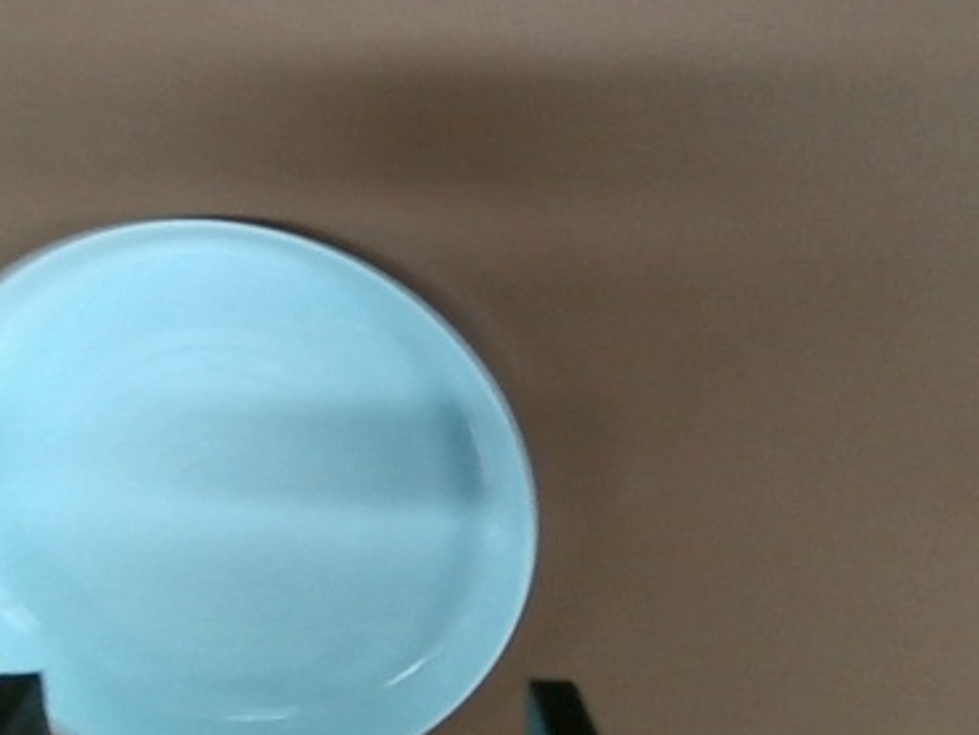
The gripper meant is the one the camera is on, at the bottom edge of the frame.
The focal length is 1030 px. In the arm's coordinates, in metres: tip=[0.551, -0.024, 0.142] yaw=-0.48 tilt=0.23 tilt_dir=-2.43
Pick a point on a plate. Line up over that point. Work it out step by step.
Plate: pixel (210, 479)
Spot straight below the gripper: (359, 398)
Error right in the picture ≈ -0.046 m
Error up in the picture ≈ -0.028 m
Picture right, in the arm's axes = (cos(yaw), sin(yaw)) = (cos(-0.48), sin(-0.48)) = (0.887, -0.462)
Picture up, in the arm's axes = (-sin(yaw), cos(yaw)) = (0.462, 0.887)
Move = error right × picture right + error up × picture up = -0.046 × (0.887, -0.462) + (-0.028) × (0.462, 0.887) = (-0.054, -0.004) m
Target = tip + move = (0.551, -0.024) + (-0.054, -0.004) = (0.497, -0.028) m
Length of the move = √((-0.054)² + (-0.004)²) = 0.054 m
Lined up to begin with (within 0.02 m)? 0.054 ≥ 0.02, so no
